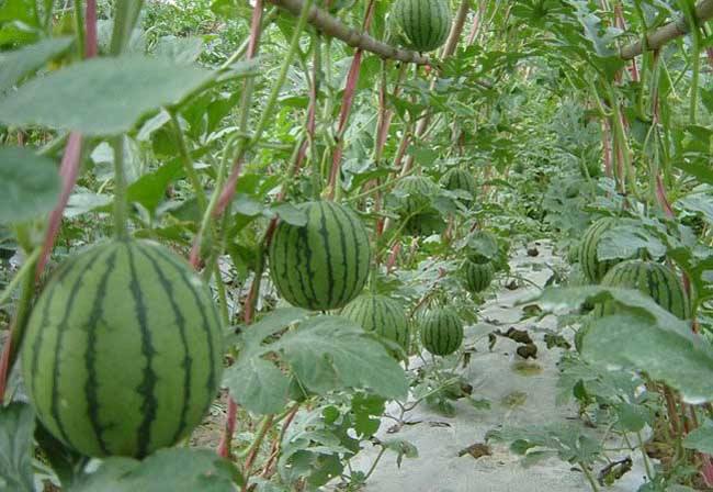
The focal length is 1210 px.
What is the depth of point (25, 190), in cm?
80.0
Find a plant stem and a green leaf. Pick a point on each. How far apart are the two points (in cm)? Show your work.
Plant stem: pixel (120, 190), depth ≈ 106.4 cm
Green leaf: pixel (341, 358), depth ≈ 121.3 cm
Offset across the image ≈ 25.1 cm
Depth offset = 121.3 - 106.4 = 14.9 cm
Distance = √(offset across the image² + depth offset²) = √(25.1² + 14.9²) = 29.2 cm
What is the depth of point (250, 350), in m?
1.245
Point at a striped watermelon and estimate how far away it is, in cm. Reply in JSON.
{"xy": [123, 350], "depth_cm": 100.0}
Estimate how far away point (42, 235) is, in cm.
105.0
